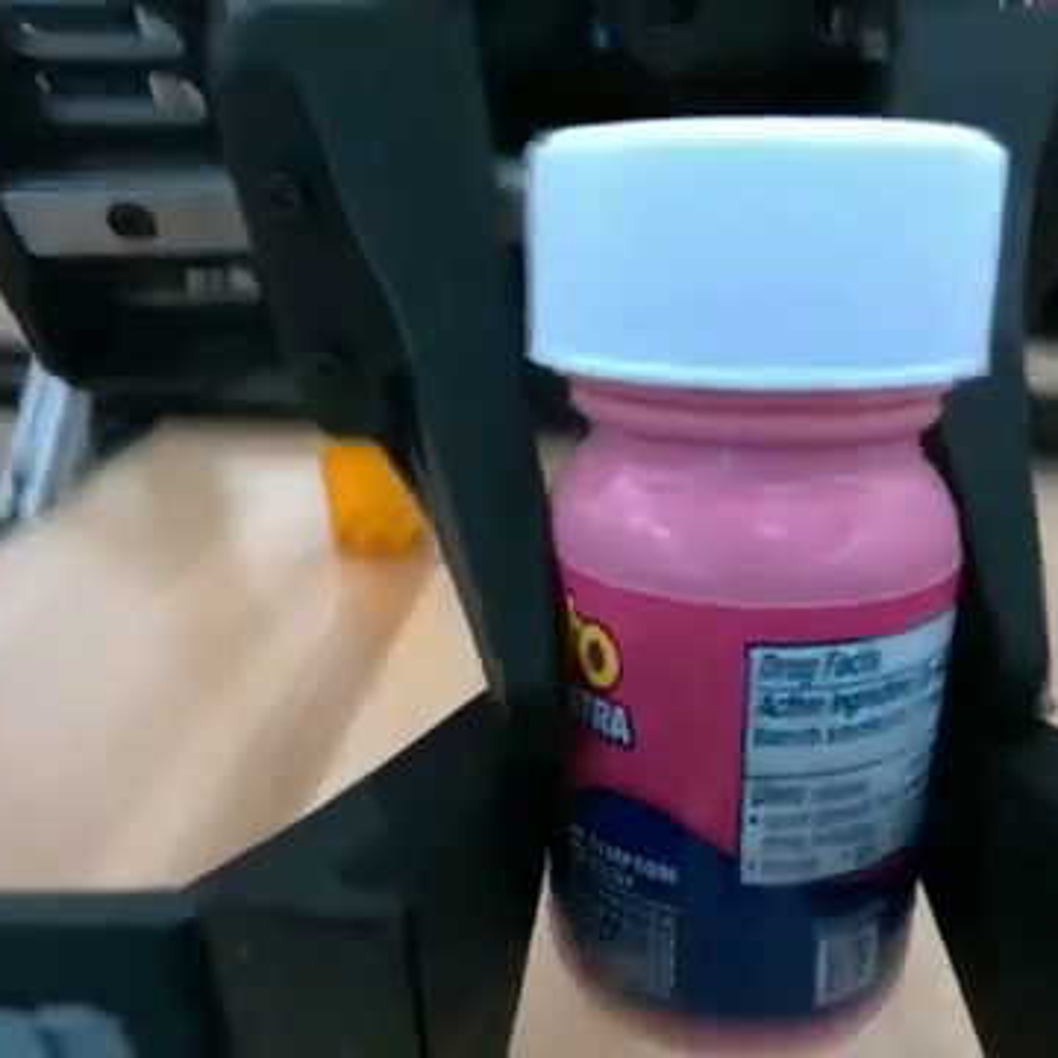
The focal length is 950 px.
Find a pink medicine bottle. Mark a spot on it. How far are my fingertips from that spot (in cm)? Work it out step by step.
Where the fingertips would meet: pixel (719, 696), depth ≈ 10.9 cm
Pink medicine bottle: pixel (762, 251), depth ≈ 6.7 cm
Ahead = object depth − fingertip depth = 6.7 − 10.9 = -4.2 cm
Right of the fingertips ≈ -0.1 cm
Down from the fingertips ≈ -3.8 cm
Distance = √(ahead² + right² + down²) = √((-4.2)² + (-0.1)² + (-3.8)²) = 5.7 cm
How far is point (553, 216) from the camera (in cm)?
7.4
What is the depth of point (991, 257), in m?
0.074
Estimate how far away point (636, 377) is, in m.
0.072
